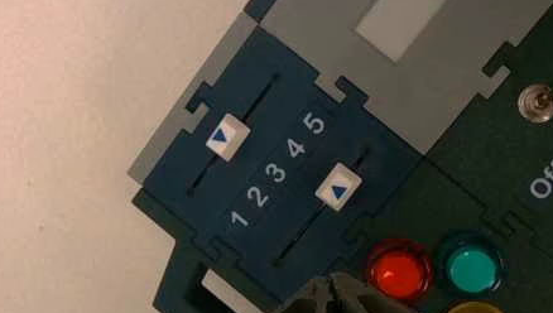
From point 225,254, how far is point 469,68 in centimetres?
14.6

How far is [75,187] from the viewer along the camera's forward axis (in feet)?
1.136

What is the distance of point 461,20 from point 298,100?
8.1 cm

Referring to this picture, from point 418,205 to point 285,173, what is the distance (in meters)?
0.065

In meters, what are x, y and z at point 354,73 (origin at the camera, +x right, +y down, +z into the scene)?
(0.036, -0.038, 0.258)

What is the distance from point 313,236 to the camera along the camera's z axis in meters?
0.266

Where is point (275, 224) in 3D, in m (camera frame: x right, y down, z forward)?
(0.000, 0.034, 0.269)

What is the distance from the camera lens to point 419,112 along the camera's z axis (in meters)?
0.252

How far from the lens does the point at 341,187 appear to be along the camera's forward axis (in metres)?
0.258

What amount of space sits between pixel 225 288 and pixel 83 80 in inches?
5.88

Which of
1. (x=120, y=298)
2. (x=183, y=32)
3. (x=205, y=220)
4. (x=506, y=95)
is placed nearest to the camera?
(x=506, y=95)

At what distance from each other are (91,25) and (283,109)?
0.450 feet

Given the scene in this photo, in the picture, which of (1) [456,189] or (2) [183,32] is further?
(2) [183,32]

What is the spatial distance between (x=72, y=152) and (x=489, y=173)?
24.2cm

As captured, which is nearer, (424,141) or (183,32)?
(424,141)

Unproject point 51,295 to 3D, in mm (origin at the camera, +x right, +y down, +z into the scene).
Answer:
(-149, 93, 361)

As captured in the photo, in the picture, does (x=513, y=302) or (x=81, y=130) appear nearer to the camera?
(x=513, y=302)

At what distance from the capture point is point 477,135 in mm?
247

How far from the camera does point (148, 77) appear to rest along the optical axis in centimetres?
32.6

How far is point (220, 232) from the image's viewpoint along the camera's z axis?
275mm

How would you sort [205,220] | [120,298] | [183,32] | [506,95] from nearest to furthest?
[506,95], [205,220], [183,32], [120,298]

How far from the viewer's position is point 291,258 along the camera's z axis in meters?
0.269

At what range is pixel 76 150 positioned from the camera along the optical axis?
1.121 feet
